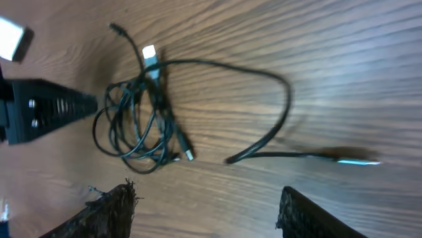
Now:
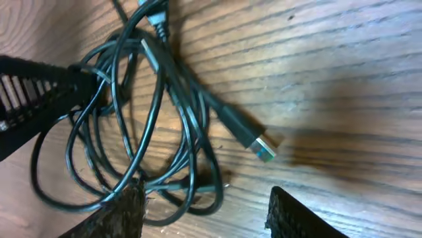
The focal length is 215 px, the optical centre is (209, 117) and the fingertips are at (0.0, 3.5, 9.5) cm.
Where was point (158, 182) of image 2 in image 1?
[150, 153]
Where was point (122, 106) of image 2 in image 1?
[135, 111]
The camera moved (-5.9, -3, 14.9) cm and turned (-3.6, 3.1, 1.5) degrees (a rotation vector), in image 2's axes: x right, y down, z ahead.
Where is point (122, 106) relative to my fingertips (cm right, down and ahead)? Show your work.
Same point in image 1: (135, 111)
Lens distortion: small
With the camera's turn undone = (135, 111) rotated by (3.6, -3.1, -1.5) degrees = (121, 99)
Shift in y = 99 - 106 = -7 px, too small to triangulate
Depth by eye ≈ 17.5 cm
Right of the camera = (x - centre x) * depth / focal length = (122 - 209) * 17.5 / 215 = -7.1 cm
Down from the camera = (y - centre y) * depth / focal length = (106 - 117) * 17.5 / 215 = -0.9 cm
Offset = (right, down, depth) - fingertips = (-7.1, -0.9, 17.5) - (0.0, 3.5, 9.5) = (-7.1, -4.4, 8.0) cm
Is that point where the fingertips would close? no
